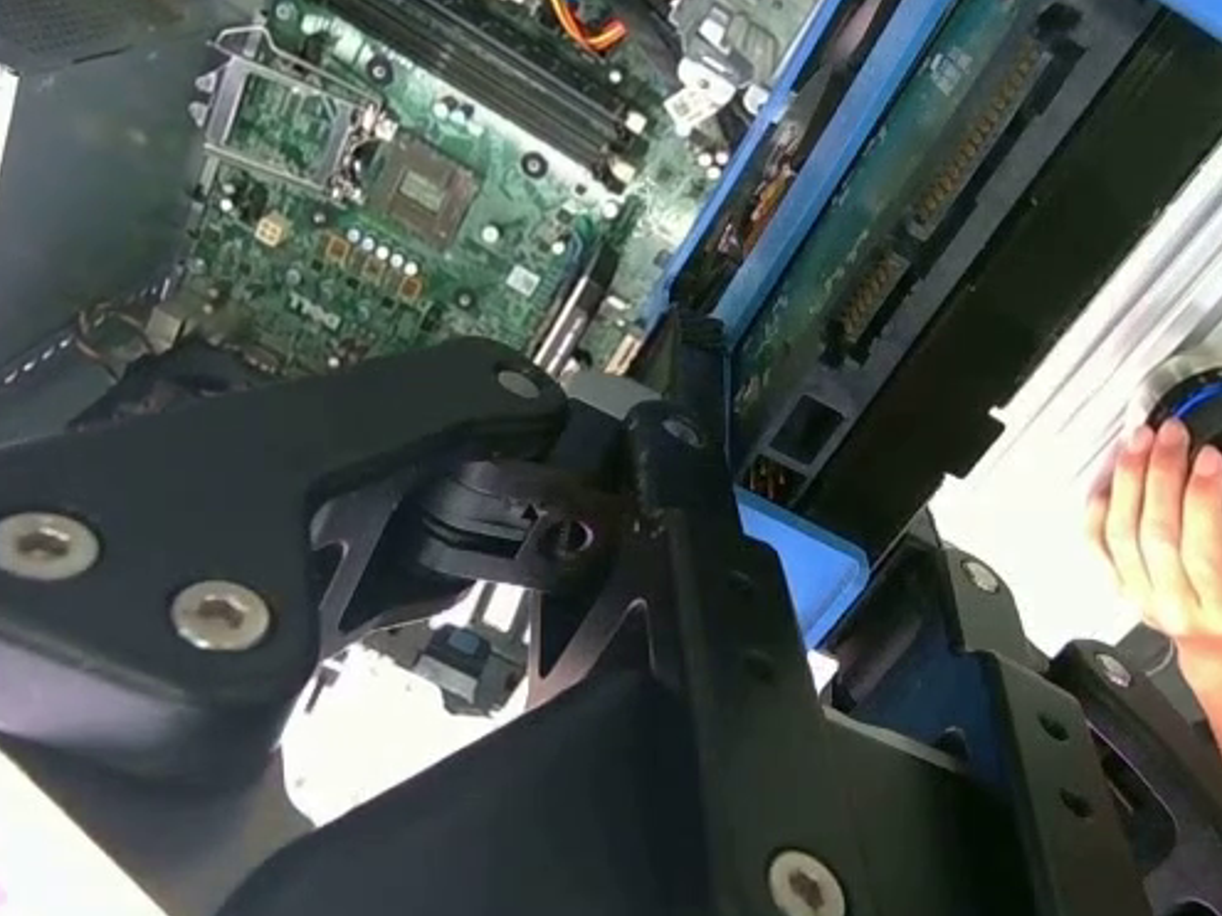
1. I need the width of the small square chip at column 425, row 193.
about 42 millimetres
2. depth from camera for the small square chip at column 425, row 193
about 441 millimetres
